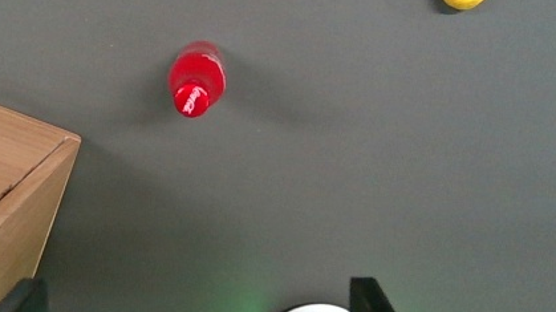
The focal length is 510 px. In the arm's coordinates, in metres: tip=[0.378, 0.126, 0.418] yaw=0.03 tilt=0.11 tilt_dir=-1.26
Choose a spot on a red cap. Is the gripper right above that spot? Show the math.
Red cap: at (193, 104)
Where the gripper would land: (203, 108)
Error right in the image ≈ -0.008 m
Error up in the image ≈ 0.004 m
Image right, in the arm's axes = (cos(yaw), sin(yaw)) = (cos(0.03), sin(0.03)) = (1.000, 0.030)
Image up, in the arm's axes = (-sin(yaw), cos(yaw)) = (-0.030, 1.000)
Move = error right * image right + error up * image up = -0.008 * (1.000, 0.030) + 0.004 * (-0.030, 1.000) = (-0.008, 0.004) m
New position = tip + move = (0.378, 0.126) + (-0.008, 0.004) = (0.370, 0.130) m
Distance to move = sqrt((-0.008)^2 + 0.004^2) = 0.009 m
Lined up (within 0.02 m)? 0.009 < 0.02, so yes
